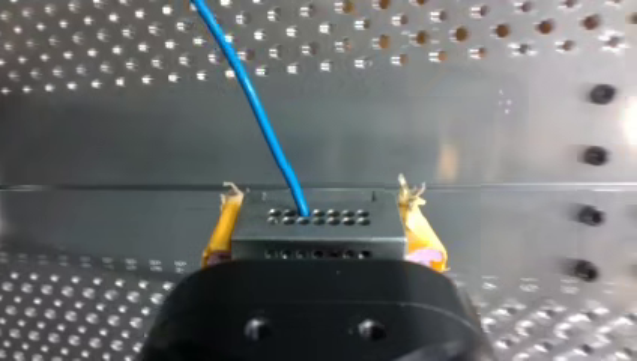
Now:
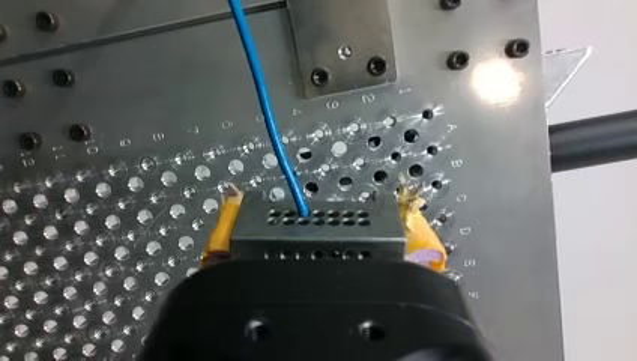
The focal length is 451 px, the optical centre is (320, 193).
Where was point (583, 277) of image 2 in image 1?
out of view
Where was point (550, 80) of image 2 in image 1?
out of view
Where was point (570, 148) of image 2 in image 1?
out of view
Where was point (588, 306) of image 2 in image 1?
out of view
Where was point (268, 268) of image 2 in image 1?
on the gripper
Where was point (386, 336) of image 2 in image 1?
on the gripper
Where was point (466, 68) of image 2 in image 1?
out of view
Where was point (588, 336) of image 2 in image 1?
out of view
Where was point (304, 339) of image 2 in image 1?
on the gripper
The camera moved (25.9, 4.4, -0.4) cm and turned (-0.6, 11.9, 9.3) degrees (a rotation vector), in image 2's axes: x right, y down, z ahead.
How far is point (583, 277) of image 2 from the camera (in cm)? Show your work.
In image 1: out of view, so can't triangulate
Depth by eye ≈ 32.5 cm
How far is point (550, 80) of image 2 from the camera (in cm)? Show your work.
In image 1: out of view, so can't triangulate
Depth by eye ≈ 27.7 cm
